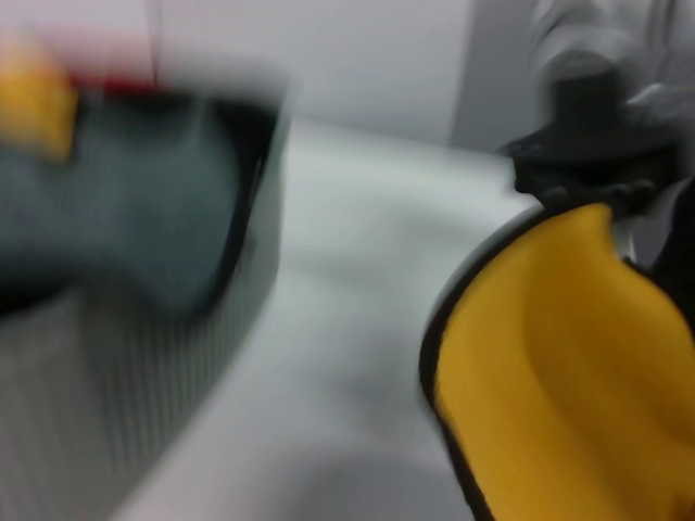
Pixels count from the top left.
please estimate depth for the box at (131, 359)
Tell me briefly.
Roughly 34 cm from the viewpoint.
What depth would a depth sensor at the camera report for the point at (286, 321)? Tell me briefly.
It's 56 cm away.
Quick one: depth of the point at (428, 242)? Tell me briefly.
It's about 68 cm away.
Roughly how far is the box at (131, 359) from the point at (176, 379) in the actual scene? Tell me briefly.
roughly 7 cm
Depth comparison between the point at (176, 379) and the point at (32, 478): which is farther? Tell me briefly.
The point at (176, 379) is deeper.
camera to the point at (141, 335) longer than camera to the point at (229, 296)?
No
